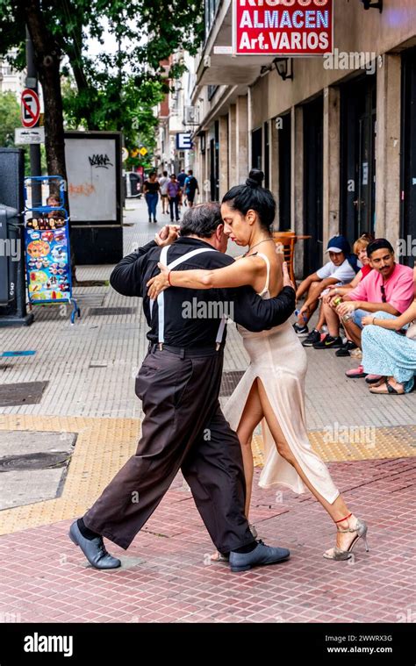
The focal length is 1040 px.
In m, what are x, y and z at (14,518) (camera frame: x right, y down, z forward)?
(-1.11, 1.06, 5.96)

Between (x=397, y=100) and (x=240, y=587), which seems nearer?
(x=240, y=587)

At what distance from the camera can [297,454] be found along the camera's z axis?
494 cm

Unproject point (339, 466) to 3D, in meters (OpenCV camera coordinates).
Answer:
(0.85, 0.86, 6.74)

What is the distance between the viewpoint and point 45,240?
43.0 ft

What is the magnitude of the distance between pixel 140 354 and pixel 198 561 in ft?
19.6

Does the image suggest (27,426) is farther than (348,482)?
Yes

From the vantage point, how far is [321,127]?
50.8 ft

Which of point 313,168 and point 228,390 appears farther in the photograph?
point 313,168

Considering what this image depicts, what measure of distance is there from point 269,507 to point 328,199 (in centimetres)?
844

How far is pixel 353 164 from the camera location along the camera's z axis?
13.2m

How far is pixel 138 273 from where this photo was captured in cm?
498

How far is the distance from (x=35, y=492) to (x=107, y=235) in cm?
1514

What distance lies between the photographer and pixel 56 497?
6.36m

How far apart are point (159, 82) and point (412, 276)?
1512 cm

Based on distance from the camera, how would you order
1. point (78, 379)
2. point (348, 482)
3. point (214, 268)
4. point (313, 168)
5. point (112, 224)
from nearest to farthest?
point (214, 268) → point (348, 482) → point (78, 379) → point (313, 168) → point (112, 224)

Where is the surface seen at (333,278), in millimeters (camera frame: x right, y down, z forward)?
(1368, -591, 11328)

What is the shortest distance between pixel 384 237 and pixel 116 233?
11400mm

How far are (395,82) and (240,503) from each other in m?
6.66

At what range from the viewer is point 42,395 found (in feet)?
30.2

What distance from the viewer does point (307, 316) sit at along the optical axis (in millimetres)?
11602

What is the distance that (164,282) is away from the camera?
4.64 m

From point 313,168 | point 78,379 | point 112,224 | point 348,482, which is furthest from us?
point 112,224
